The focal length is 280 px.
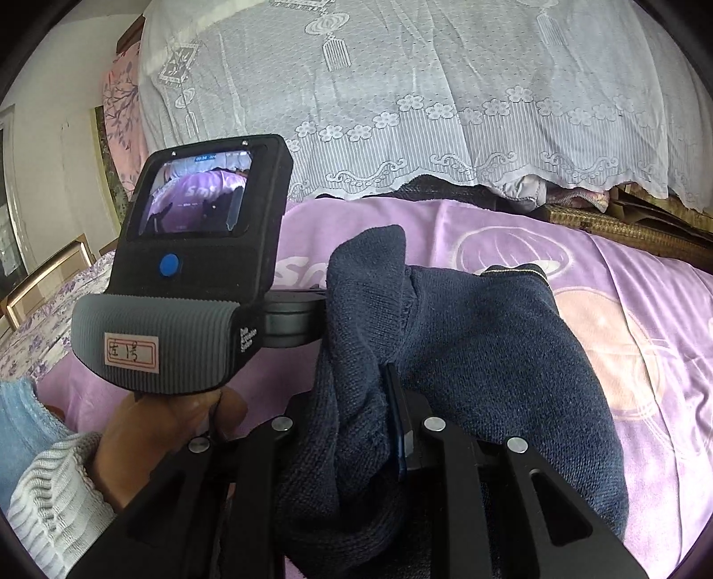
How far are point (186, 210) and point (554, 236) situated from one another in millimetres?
405

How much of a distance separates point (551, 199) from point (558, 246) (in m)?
0.233

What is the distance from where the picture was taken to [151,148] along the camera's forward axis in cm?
63.2

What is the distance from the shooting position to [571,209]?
0.406 m

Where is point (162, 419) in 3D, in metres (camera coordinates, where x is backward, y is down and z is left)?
(-0.073, 0.043, 0.071)

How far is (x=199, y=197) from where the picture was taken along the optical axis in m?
0.104

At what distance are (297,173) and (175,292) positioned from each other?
58.7cm

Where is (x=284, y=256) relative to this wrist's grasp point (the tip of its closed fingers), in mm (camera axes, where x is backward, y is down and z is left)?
(-225, -96, 102)

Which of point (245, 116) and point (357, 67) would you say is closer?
point (357, 67)

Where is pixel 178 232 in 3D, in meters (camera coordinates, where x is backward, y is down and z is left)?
(-0.100, -0.030, 0.080)

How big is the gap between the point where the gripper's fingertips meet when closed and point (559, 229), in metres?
0.375

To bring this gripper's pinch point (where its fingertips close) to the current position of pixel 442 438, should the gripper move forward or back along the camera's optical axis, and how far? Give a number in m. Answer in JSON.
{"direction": "back", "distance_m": 0.059}

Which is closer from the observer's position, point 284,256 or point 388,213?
point 284,256

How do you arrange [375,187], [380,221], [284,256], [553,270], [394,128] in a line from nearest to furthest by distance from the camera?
[553,270] < [284,256] < [380,221] < [394,128] < [375,187]

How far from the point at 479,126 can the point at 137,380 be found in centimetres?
58.3

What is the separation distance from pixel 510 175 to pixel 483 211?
13.1 centimetres

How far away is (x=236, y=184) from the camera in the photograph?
106mm

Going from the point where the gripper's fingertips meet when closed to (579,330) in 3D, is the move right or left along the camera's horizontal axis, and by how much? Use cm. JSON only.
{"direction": "right", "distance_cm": 20.9}

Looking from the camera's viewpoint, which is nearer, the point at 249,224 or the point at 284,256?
the point at 249,224

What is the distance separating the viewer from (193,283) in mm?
96

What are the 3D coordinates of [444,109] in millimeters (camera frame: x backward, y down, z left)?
(-420, -370, -161)

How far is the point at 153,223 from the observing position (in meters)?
0.099

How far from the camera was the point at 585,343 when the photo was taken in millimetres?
188

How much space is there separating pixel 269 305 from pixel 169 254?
5.3 centimetres

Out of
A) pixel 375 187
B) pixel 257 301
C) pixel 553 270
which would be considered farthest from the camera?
pixel 375 187

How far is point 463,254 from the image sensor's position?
0.317 m

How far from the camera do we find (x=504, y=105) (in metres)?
0.361
